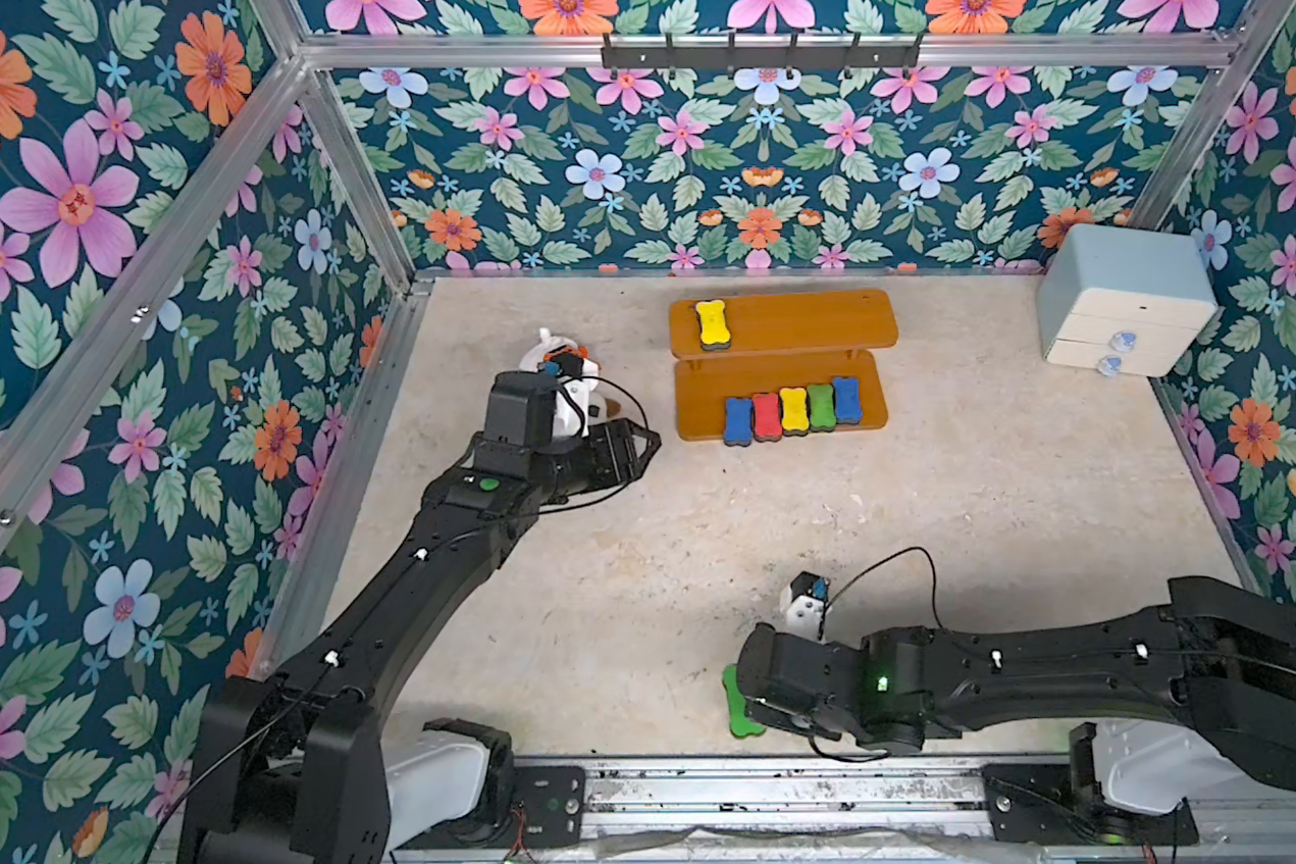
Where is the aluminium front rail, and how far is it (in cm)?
(655, 826), 74.7 cm
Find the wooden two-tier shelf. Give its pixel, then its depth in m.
(809, 365), 1.091 m
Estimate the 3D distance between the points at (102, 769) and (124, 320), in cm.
40.5
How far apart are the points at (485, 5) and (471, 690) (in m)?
0.808
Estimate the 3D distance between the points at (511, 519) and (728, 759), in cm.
38.8
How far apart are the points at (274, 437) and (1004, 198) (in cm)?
108.6
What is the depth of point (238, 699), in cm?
42.0
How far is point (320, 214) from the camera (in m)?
1.054
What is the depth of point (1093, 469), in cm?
100.6
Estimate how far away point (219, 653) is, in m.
0.840
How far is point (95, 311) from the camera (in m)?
0.668
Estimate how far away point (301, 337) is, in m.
1.012
